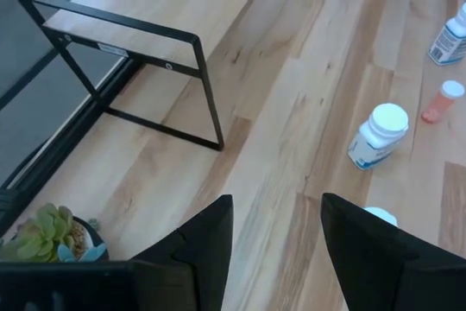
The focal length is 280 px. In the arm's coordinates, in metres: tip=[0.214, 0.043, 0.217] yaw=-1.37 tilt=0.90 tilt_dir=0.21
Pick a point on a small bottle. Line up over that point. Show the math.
Small bottle: at (452, 90)
Going straight down, the gripper lands at: (262, 285)
Error right in the picture ≈ 0.245 m
Error up in the picture ≈ 0.218 m
Picture right, in the arm's axes = (cos(yaw), sin(yaw)) = (cos(-1.37), sin(-1.37)) = (0.199, -0.980)
Picture up, in the arm's axes = (-sin(yaw), cos(yaw)) = (0.980, 0.199)
Move = error right * picture right + error up * picture up = 0.245 * (0.199, -0.980) + 0.218 * (0.980, 0.199) = (0.262, -0.197) m
Target = tip + move = (0.214, 0.043) + (0.262, -0.197) = (0.476, -0.154) m
Distance to move = sqrt(0.262^2 + (-0.197)^2) = 0.328 m
Lined up already (within 0.02 m)? 0.328 >= 0.02, so no
